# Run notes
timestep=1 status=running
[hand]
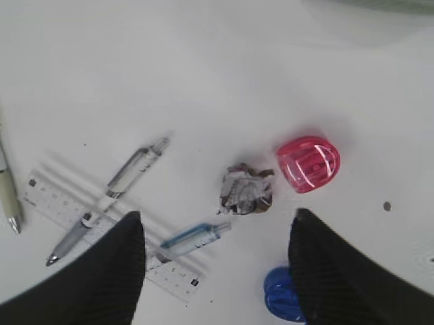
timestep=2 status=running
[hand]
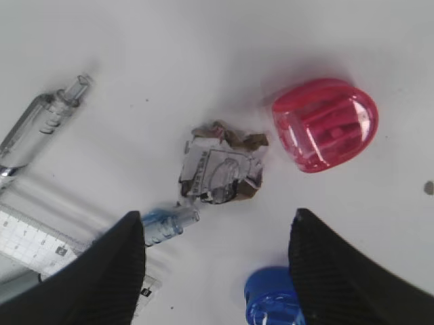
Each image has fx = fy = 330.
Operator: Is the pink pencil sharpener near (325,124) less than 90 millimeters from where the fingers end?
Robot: Yes.
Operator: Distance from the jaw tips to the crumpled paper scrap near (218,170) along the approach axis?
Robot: 24 millimeters.
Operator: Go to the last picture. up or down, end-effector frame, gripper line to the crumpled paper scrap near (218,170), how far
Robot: 7 millimeters up.
